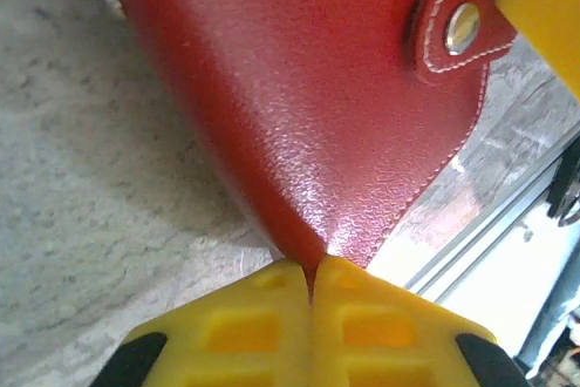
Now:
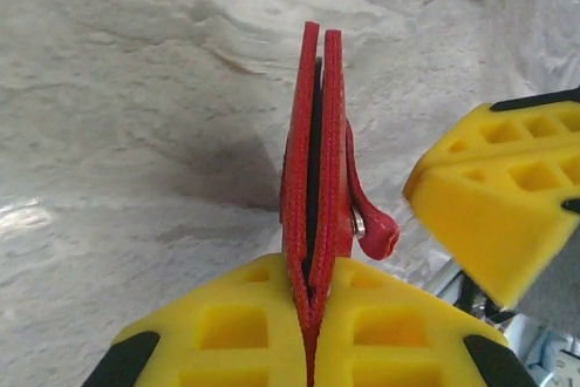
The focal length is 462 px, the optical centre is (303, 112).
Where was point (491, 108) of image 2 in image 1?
moved
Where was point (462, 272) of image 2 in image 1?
[562, 156]
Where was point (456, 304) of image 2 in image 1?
[547, 189]
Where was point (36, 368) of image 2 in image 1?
[44, 278]
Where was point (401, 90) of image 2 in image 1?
out of view
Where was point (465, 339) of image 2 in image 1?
on the gripper
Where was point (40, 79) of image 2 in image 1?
out of view
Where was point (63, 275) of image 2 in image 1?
[69, 137]
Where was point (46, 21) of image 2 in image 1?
out of view
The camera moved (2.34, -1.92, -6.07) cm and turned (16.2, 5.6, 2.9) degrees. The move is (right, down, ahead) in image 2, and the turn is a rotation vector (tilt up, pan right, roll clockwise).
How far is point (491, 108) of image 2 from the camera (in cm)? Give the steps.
Same point in image 1: it moved, so can't triangulate
Depth by eye ≈ 14.6 cm
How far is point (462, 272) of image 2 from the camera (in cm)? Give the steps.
Same point in image 1: (562, 156)
Lens distortion: small
Corrected for the turn = (562, 156) rotated by (-16.2, -5.6, -2.9) degrees = (525, 277)
Shift in x = 525 - 462 = 63 px
Pixels from centre = 525 - 303 = 222 px
Depth = (focal length * move right - pixels from centre * move ahead) / shift = (462 * 2.34 - 222 * (-6.07)) / 63 = (1081.08 - (-1347.54)) / 63 = 2428.62 / 63 = 38.5 cm
